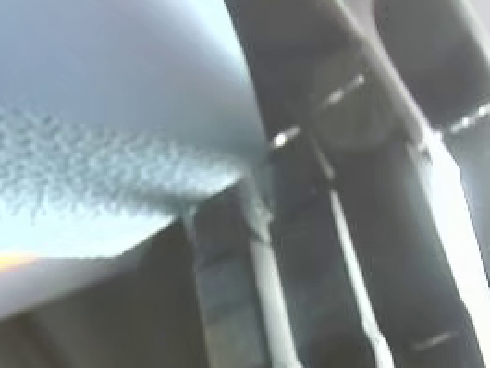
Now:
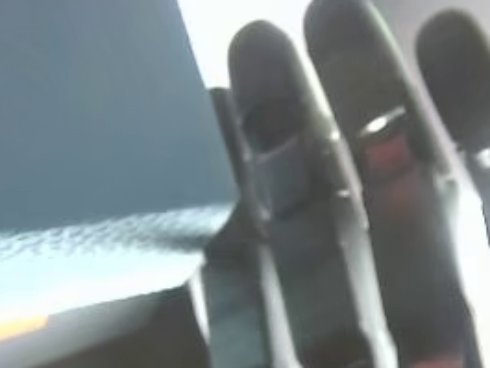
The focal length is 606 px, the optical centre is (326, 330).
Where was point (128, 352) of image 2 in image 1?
[124, 293]
